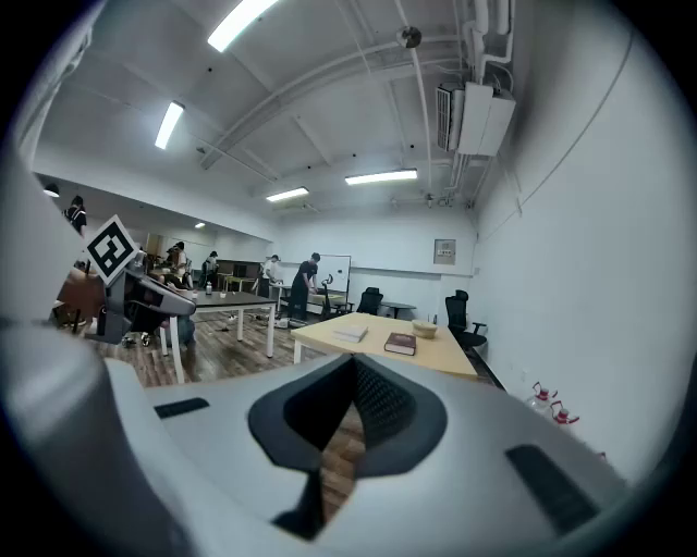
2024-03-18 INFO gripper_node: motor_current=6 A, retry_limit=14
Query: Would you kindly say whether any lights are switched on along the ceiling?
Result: Yes, several are on.
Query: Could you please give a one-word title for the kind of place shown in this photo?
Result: Workshop
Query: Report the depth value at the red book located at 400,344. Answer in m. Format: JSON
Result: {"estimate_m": 0.79}
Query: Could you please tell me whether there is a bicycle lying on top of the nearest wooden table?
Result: No, there is no bicycle on that table.
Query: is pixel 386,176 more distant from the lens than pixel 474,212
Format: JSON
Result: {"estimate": false}
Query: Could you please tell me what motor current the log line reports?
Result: The log line reports a motor current of 6 A.
